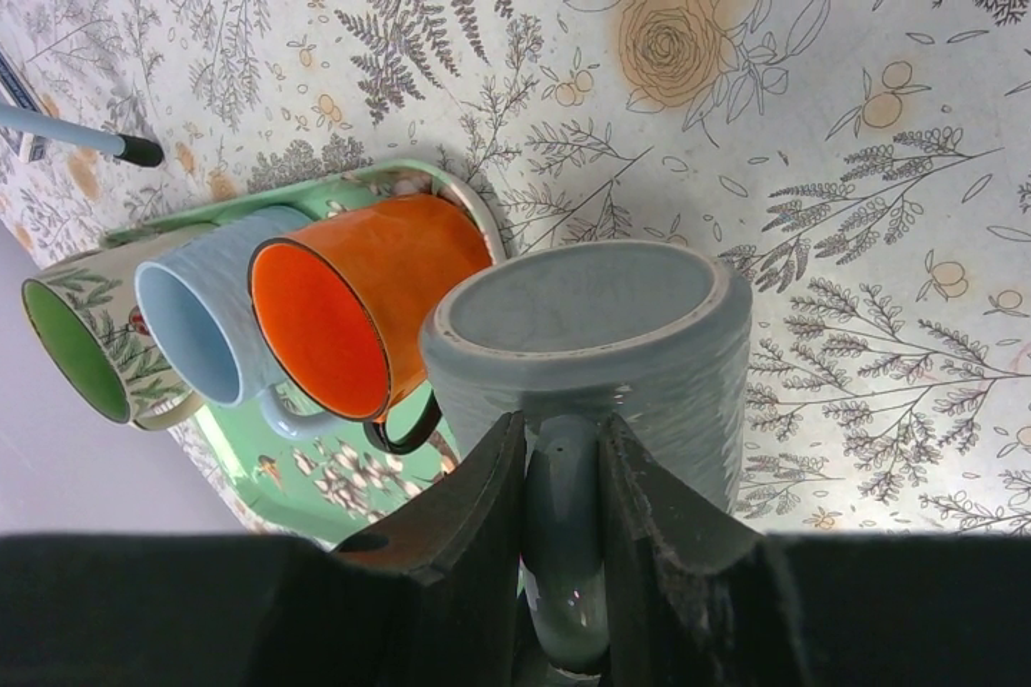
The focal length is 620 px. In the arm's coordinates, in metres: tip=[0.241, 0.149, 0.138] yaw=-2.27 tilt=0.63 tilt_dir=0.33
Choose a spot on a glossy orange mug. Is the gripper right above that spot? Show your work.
Glossy orange mug: pixel (351, 278)
Going straight down, the gripper lands at: (562, 426)
Offset right in the image ≈ -0.126 m
Offset up in the image ≈ -0.009 m (as if seen from straight overhead; perspective puts the point's pixel above the landing spot)
Image right, in the arm's axes = (cos(yaw), sin(yaw)) = (cos(-2.27), sin(-2.27)) = (-0.644, -0.765)
Image up, in the arm's axes = (-sin(yaw), cos(yaw)) = (0.765, -0.644)
Move = offset right · image right + offset up · image up = -0.126 · (-0.644, -0.765) + (-0.009) · (0.765, -0.644) = (0.074, 0.102) m
Goal = tip + move = (0.241, 0.149) + (0.074, 0.102) = (0.315, 0.251) m
Length of the move = √(0.074² + 0.102²) = 0.126 m
Lined up (within 0.02 m)? 0.126 ≥ 0.02, so no
